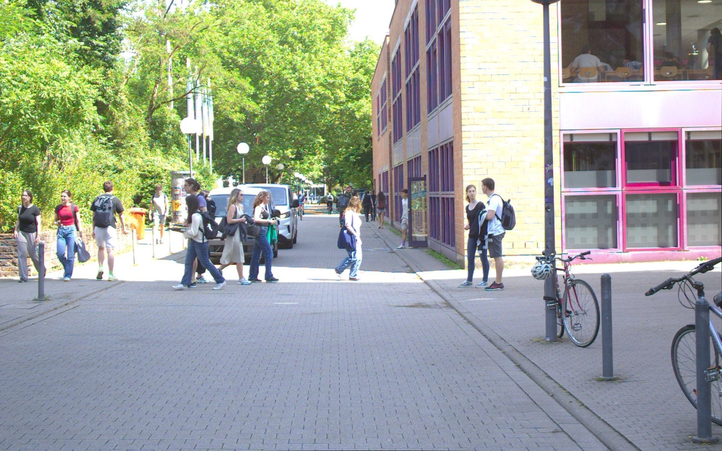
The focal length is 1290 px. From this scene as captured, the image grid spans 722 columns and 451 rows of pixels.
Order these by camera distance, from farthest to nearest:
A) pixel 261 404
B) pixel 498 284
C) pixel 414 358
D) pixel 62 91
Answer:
pixel 62 91
pixel 498 284
pixel 414 358
pixel 261 404

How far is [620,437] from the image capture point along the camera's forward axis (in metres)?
8.22

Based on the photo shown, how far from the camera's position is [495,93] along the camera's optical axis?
26194 millimetres

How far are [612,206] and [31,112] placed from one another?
11.8m

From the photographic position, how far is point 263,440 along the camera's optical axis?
822cm

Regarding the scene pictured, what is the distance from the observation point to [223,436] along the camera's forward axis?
8440 millimetres

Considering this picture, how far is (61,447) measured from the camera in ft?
26.4

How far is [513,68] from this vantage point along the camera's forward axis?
2618 cm

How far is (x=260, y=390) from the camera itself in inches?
413

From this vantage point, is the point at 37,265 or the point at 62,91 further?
the point at 62,91

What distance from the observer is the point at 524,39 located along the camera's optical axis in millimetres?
26154

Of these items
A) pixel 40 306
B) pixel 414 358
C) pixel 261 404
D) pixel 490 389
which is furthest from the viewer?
pixel 40 306

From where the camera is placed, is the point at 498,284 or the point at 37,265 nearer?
the point at 498,284

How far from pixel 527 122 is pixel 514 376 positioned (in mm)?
15527

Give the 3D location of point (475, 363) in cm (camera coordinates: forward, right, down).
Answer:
(1214, 110, 133)

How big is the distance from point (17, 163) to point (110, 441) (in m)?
18.8

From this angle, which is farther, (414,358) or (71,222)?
(71,222)

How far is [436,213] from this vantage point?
37984mm

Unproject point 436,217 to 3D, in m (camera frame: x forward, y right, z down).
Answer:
(38.01, 2.28, -0.11)

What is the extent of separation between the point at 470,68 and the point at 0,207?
32.3ft

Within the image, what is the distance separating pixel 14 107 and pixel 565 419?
59.0ft

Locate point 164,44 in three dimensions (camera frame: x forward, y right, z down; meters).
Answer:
(56.27, -8.50, -7.67)

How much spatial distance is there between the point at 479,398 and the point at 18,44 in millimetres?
19042
